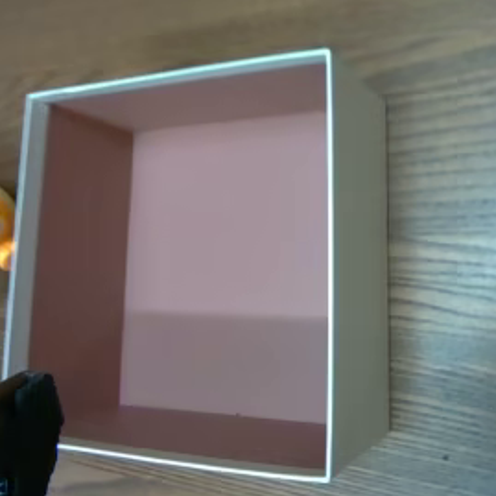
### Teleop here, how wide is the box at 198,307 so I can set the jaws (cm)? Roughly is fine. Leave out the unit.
20

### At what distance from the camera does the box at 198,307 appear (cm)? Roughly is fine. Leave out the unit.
39

